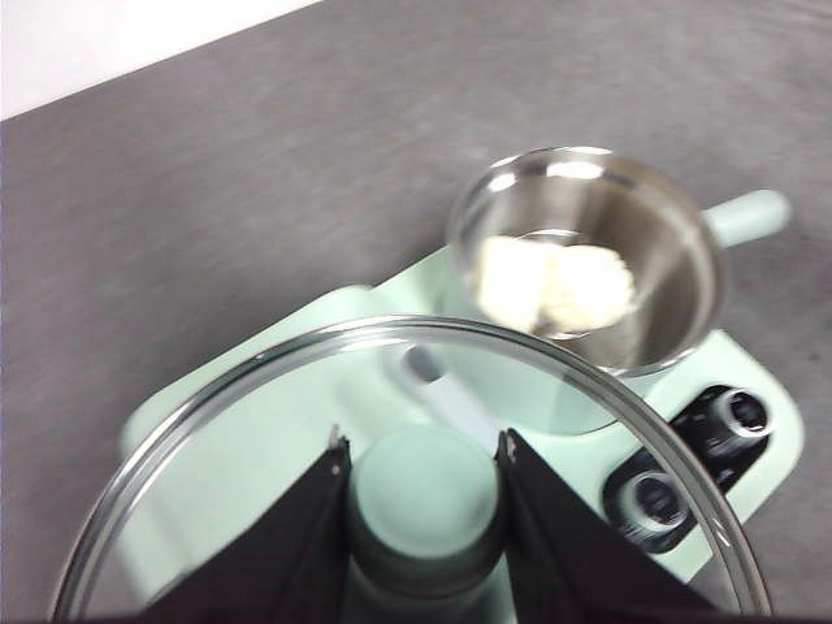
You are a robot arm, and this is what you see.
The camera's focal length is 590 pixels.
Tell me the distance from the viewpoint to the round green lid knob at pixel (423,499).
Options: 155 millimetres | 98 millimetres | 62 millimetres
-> 98 millimetres
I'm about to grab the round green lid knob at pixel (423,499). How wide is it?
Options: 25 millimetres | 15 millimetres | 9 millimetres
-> 25 millimetres
